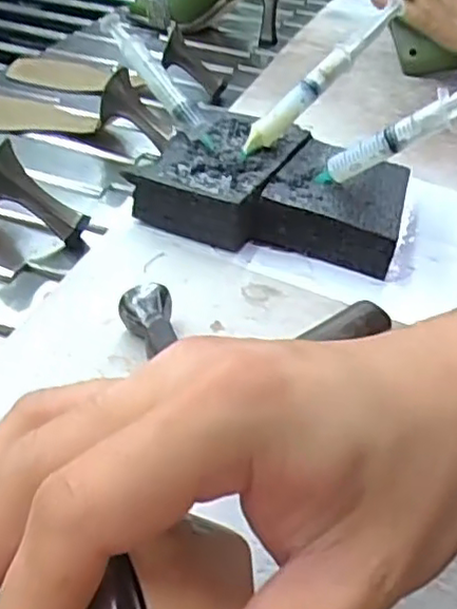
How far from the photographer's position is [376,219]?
0.414 metres

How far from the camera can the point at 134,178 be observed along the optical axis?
0.428 m

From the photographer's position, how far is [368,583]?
158 millimetres

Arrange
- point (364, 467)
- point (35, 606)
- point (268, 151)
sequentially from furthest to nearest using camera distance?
point (268, 151) > point (364, 467) > point (35, 606)

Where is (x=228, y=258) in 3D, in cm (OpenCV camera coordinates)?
(0.0, -2.8, 42.2)

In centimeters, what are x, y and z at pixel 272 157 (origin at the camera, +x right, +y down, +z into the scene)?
(3.0, -9.8, 45.9)

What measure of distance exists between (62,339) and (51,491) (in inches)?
8.92

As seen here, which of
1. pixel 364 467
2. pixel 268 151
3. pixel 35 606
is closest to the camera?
pixel 35 606

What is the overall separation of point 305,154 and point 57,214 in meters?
0.183

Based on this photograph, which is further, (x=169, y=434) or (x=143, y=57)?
(x=143, y=57)

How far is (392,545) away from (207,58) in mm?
769

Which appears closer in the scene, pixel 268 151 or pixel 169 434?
pixel 169 434

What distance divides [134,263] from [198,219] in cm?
4.8

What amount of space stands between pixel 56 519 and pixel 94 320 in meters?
0.240

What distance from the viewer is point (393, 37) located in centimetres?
69.2

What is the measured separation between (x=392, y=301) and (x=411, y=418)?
255mm

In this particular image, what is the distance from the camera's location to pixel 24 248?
54.3 centimetres

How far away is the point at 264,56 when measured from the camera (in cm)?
88.9

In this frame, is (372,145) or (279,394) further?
(372,145)

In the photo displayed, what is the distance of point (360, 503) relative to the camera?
16.1 centimetres

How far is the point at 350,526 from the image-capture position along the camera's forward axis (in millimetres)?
161

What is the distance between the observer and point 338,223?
0.412m

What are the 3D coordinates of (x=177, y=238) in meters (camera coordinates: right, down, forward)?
(-0.032, -0.042, 0.436)
